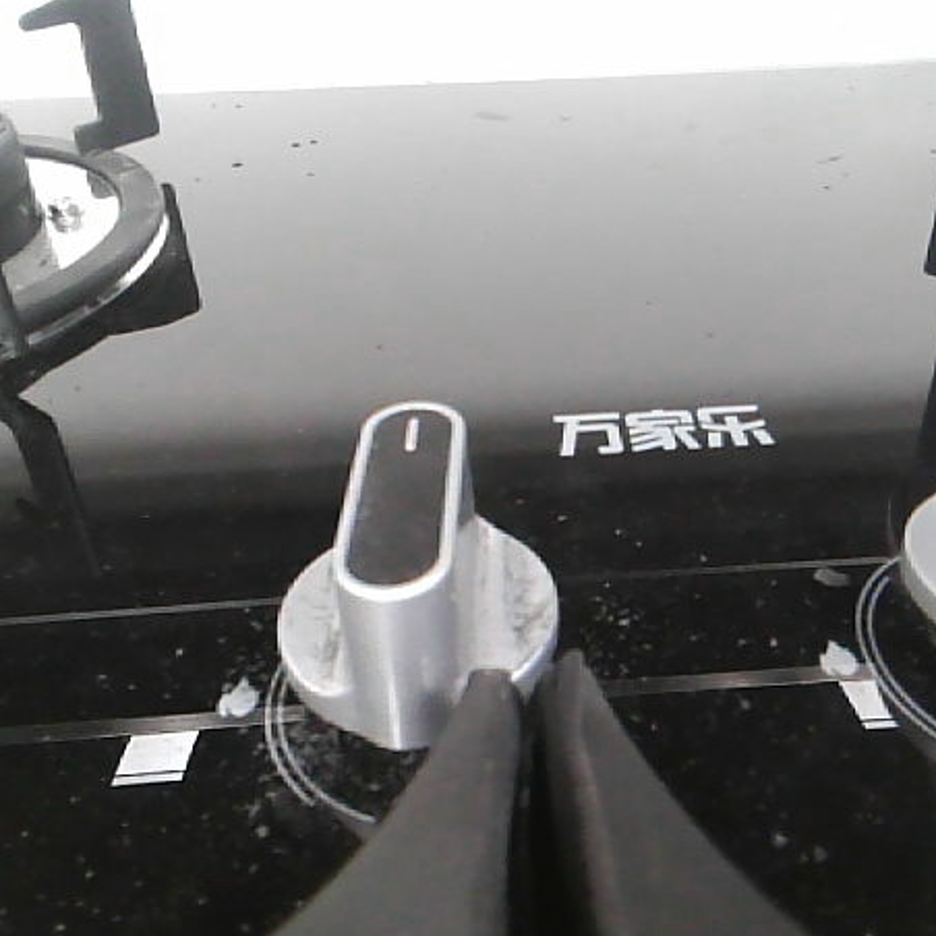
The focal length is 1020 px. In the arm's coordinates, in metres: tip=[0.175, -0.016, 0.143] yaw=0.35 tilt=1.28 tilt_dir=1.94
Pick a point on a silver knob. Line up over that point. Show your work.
Silver knob: at (411, 587)
Going straight down, the gripper lands at: (537, 906)
Error right in the image ≈ -0.014 m
Error up in the image ≈ 0.019 m
Image right, in the arm's axes = (cos(yaw), sin(yaw)) = (cos(0.35), sin(0.35)) = (0.939, 0.343)
Image up, in the arm's axes = (-sin(yaw), cos(yaw)) = (-0.343, 0.939)
Move = error right × image right + error up × image up = -0.014 × (0.939, 0.343) + 0.019 × (-0.343, 0.939) = (-0.020, 0.013) m
New position = tip + move = (0.175, -0.016) + (-0.020, 0.013) = (0.155, -0.003) m
Distance to move = √((-0.020)² + 0.013²) = 0.024 m
Lined up to begin with (within 0.02 m)? 0.024 ≥ 0.02, so no
